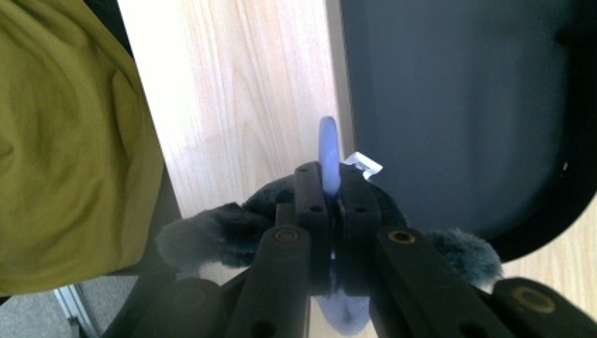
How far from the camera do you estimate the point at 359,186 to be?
9.4 centimetres

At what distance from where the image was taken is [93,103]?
266 mm

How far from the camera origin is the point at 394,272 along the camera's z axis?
6.3 cm

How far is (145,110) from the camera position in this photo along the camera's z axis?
29.4cm

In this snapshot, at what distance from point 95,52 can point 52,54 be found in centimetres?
3.1

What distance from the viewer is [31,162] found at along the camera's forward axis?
0.266 metres

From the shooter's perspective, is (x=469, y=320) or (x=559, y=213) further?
(x=559, y=213)

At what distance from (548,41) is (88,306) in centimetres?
157.1

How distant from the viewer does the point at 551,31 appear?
0.198 m

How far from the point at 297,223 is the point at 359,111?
158 millimetres

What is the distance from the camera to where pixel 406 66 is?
0.690 feet

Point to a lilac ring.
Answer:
(328, 151)

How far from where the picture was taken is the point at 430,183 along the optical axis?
0.762 feet

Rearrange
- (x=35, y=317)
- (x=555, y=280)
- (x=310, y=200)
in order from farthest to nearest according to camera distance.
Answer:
(x=35, y=317) → (x=555, y=280) → (x=310, y=200)

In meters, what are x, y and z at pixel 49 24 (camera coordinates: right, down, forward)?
(-0.215, -0.125, 0.263)

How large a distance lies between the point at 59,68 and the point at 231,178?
18.3 centimetres

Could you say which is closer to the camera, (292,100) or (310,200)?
(310,200)

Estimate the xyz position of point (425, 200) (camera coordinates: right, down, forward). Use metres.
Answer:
(0.099, 0.025, 0.236)
